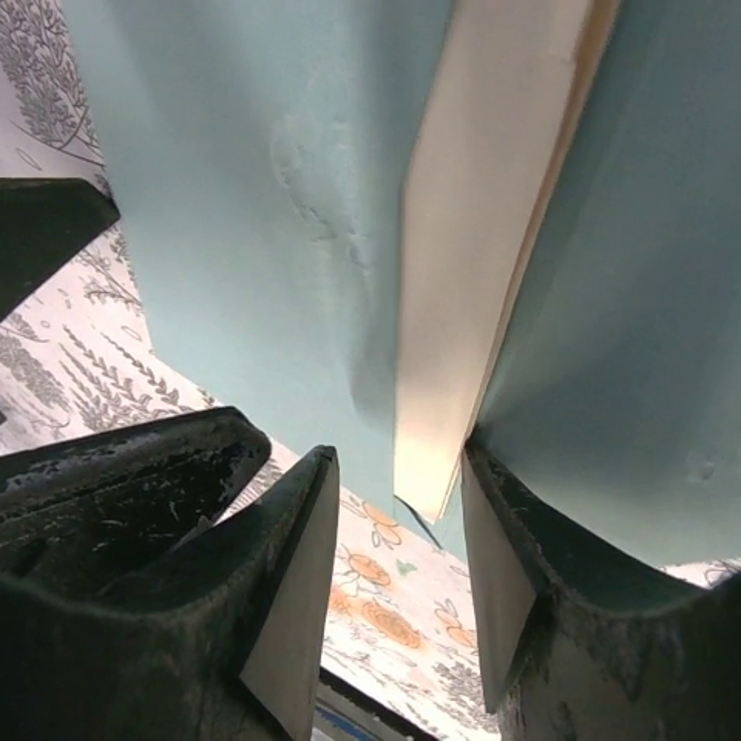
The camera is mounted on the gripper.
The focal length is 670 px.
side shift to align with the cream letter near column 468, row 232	right by 0.4 inches
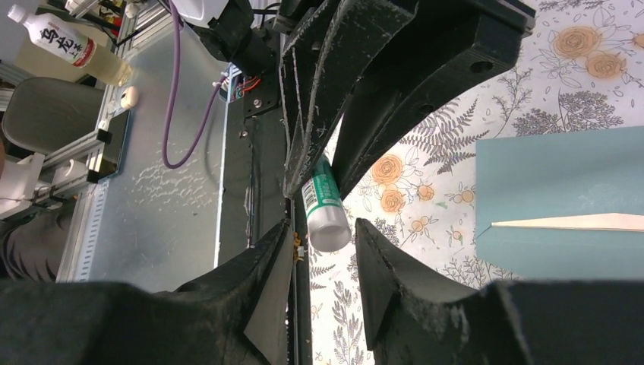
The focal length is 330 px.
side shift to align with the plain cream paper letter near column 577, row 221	right by 9.0 inches
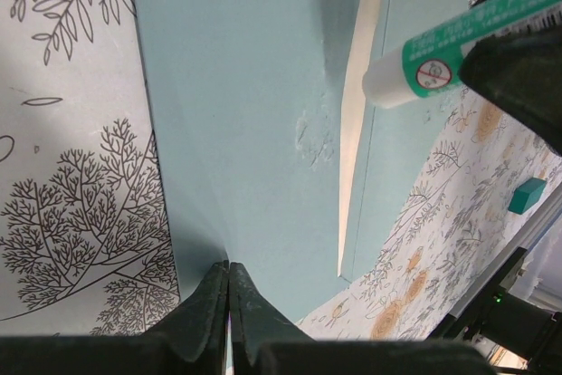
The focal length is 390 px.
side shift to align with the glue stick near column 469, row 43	right by 2.6 inches
